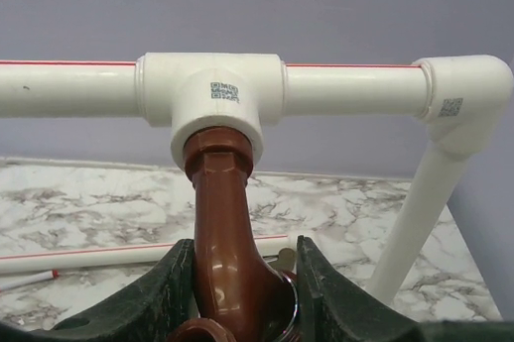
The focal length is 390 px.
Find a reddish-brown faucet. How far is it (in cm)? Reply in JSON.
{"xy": [246, 328], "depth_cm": 10.4}
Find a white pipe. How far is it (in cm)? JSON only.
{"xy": [441, 170], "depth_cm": 23.1}
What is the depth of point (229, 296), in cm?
10.8
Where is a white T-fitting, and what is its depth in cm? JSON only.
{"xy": [192, 91], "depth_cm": 15.6}
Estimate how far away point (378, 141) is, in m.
0.69
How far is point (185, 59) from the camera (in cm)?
16.8
